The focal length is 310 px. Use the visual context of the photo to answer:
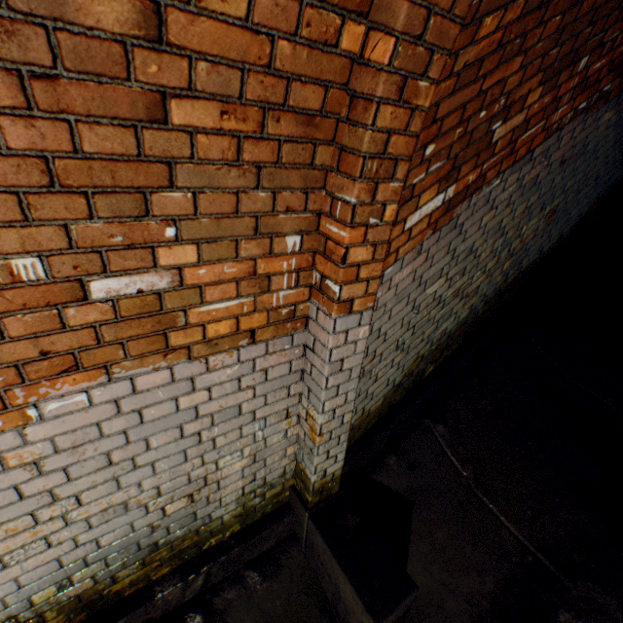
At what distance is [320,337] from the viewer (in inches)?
64.6

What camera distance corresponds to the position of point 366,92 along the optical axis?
1073 millimetres

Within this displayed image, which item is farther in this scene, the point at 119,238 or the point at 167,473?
the point at 167,473

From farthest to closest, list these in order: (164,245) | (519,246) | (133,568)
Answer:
(519,246)
(133,568)
(164,245)

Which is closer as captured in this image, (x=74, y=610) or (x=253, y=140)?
(x=253, y=140)

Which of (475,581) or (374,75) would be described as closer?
(374,75)

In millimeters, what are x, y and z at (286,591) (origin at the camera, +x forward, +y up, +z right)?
(2217, -1992, -177)

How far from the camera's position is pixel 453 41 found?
41.2 inches

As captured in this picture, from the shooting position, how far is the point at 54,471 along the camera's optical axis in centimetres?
130

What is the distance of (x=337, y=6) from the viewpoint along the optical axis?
37.1 inches

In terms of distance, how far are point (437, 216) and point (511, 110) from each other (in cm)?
75

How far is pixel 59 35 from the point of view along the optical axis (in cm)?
72

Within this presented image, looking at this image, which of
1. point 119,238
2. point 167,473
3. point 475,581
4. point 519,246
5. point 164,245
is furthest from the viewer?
point 519,246

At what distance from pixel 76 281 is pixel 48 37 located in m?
0.64

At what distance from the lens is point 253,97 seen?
1.01 m

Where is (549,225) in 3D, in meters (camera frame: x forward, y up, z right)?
(2.98, 0.82, 2.28)

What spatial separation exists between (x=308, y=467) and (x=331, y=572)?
670mm

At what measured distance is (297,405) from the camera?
2006 millimetres

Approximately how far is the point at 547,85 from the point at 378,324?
6.06ft

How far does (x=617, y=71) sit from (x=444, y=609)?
4.18m

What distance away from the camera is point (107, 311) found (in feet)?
3.70

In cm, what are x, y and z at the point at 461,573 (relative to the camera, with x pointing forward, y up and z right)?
(222, -187, 107)

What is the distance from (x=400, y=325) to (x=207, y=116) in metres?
1.78
